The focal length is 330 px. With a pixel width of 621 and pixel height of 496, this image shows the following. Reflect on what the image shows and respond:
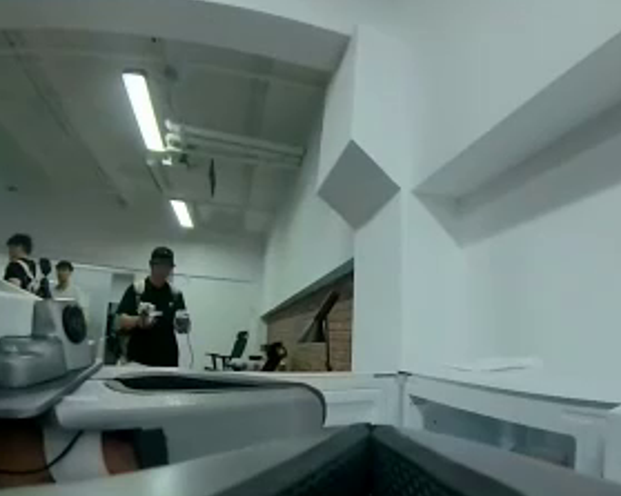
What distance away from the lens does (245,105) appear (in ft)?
11.539

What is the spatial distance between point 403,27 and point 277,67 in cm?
197.6

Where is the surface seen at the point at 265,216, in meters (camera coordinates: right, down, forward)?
(-0.780, -0.541, 5.903)

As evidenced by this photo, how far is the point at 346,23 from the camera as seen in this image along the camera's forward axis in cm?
119.3

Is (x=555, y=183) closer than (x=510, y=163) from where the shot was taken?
Yes

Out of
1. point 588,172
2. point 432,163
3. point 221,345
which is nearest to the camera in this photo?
point 588,172

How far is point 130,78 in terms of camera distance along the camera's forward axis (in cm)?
259.7

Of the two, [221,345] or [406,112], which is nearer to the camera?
[406,112]

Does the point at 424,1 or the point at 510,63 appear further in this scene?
the point at 424,1

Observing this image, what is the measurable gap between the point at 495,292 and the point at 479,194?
0.291 meters

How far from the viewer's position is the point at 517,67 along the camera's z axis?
528 mm

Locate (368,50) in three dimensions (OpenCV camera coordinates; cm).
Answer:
(18.1, -70.5, 108.6)

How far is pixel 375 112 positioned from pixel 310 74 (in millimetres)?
2230

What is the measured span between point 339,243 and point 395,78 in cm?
94.4

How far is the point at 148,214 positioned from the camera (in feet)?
20.332

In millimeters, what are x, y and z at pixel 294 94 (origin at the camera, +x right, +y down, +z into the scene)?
(-187, -1507, 3197)

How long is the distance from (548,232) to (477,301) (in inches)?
11.58

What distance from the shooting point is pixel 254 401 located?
0.123 m

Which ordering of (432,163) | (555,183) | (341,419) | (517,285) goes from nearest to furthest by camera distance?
(341,419) < (555,183) < (517,285) < (432,163)

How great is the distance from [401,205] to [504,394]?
0.722m

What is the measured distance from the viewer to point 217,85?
3.239m

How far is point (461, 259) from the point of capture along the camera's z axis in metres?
0.919

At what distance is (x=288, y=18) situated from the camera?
3.709 ft
